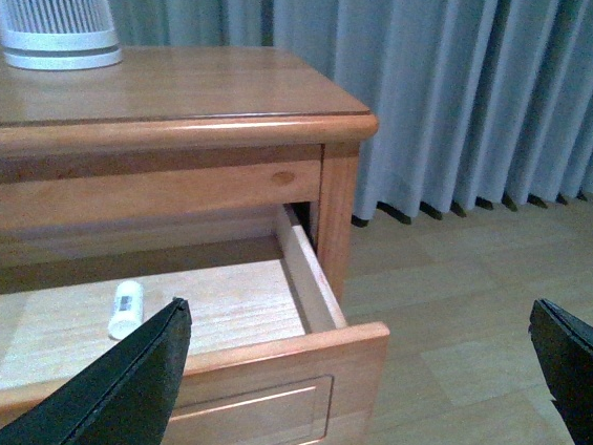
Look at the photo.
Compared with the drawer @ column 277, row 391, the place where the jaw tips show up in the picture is higher.
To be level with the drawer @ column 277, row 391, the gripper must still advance 10.8 cm.
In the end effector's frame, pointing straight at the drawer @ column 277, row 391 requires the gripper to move down.
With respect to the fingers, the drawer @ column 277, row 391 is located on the left.
